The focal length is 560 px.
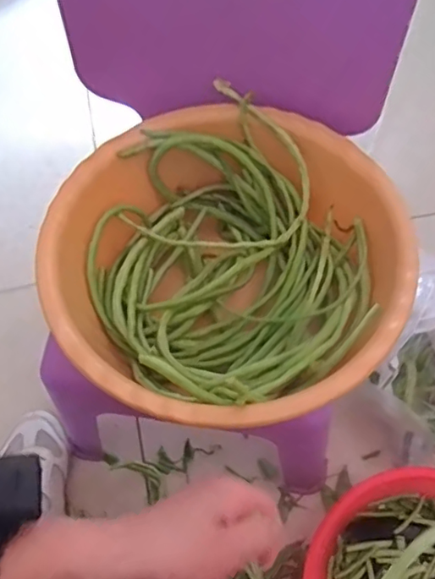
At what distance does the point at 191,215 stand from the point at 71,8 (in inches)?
7.58

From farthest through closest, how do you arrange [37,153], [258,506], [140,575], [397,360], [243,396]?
[37,153], [397,360], [243,396], [258,506], [140,575]

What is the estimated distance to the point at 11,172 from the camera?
0.92 metres

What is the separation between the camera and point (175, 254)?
0.55 meters

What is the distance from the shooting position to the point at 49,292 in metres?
0.44

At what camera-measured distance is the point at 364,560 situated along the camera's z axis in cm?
65.9

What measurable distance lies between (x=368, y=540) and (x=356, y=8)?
0.58 metres

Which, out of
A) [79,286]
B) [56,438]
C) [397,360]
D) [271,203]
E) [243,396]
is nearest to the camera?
[243,396]

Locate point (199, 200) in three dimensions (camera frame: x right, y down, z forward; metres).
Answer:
(-0.017, -0.086, 0.573)

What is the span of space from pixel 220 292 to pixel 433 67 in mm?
697

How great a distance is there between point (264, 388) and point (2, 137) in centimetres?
72.3

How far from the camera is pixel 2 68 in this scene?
1006 mm

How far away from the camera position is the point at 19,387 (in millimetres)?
830

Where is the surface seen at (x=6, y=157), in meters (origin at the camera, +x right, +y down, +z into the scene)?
(-0.329, -0.201, 0.936)

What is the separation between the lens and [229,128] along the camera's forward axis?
0.54 metres

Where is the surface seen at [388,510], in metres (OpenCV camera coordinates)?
(0.224, 0.289, 0.686)

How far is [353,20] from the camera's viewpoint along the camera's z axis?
468 millimetres

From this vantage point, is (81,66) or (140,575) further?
(81,66)

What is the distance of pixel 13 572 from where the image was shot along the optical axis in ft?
0.93

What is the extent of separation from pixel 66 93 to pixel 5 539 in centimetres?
81.3

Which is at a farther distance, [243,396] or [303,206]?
[303,206]

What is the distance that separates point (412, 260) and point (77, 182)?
11.47 inches
